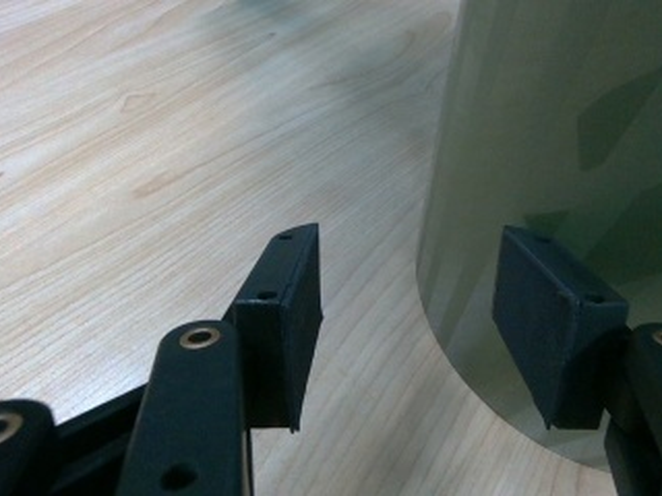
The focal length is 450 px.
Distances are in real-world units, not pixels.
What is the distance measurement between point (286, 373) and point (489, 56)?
0.081 meters

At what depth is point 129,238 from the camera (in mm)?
204

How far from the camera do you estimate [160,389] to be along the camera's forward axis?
0.201 ft

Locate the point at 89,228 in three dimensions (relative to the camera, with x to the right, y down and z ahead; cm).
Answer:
(-10.6, -0.9, 20.7)

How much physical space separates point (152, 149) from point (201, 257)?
7.3cm

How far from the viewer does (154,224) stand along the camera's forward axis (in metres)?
0.209

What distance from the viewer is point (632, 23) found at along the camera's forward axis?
0.077 m

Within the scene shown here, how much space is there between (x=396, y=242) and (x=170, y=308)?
0.101 m

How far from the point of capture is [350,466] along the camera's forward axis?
0.509 feet

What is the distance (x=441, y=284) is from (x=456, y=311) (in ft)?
0.037

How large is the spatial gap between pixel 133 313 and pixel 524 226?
5.97 inches

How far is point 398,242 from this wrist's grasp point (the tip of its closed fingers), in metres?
0.097

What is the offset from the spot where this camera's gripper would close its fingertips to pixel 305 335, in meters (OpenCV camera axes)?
(-0.024, 0.010, -0.022)

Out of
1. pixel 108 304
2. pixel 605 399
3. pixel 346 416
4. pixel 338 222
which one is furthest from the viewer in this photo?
pixel 338 222

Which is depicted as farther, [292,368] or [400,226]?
[400,226]

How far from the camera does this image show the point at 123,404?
0.229ft

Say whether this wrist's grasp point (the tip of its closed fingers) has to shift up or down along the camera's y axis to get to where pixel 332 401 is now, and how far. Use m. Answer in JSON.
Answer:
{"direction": "down", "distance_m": 0.050}

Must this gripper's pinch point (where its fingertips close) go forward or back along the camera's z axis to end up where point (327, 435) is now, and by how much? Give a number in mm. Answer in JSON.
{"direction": "forward", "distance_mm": 48}

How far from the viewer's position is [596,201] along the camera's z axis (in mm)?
86

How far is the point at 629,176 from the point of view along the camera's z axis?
0.092 metres

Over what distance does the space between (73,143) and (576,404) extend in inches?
9.77

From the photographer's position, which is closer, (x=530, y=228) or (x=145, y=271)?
(x=530, y=228)

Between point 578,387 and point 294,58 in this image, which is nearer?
point 578,387

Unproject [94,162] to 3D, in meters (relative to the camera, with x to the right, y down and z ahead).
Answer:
(-0.115, -0.042, 0.229)

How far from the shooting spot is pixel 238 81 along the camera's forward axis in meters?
0.269

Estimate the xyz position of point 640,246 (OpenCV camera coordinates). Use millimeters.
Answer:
(61, 0, 84)

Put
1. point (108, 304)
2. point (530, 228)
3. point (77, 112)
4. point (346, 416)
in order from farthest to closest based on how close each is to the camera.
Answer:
point (77, 112)
point (108, 304)
point (346, 416)
point (530, 228)
